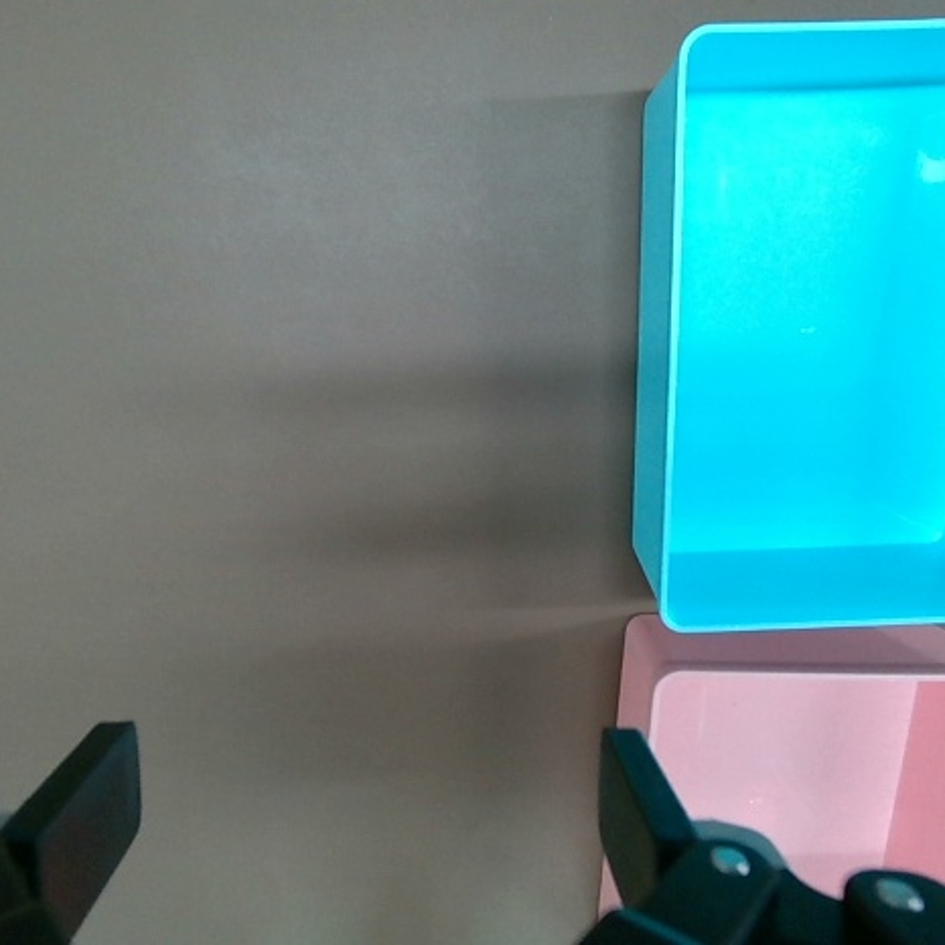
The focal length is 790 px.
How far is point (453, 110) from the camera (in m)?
0.481
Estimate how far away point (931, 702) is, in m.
0.559
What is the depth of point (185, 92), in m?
0.478
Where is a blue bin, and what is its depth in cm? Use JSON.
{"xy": [854, 422], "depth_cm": 52.7}
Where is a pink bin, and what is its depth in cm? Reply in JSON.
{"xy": [877, 747], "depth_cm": 58.5}
